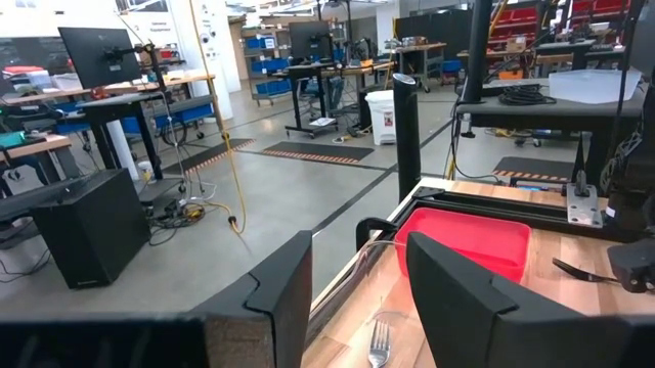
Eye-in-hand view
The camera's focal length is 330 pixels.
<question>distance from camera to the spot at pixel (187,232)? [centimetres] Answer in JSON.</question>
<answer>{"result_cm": 247.2}</answer>
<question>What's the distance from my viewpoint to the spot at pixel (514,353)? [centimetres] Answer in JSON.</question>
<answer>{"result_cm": 5.4}</answer>
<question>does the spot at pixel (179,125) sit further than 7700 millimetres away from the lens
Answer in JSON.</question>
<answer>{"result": false}</answer>
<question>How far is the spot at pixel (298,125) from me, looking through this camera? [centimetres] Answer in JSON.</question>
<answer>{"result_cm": 458.4}</answer>
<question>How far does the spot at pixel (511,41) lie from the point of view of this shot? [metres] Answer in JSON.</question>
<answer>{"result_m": 4.634}</answer>
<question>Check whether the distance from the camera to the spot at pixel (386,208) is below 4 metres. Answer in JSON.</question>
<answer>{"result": true}</answer>
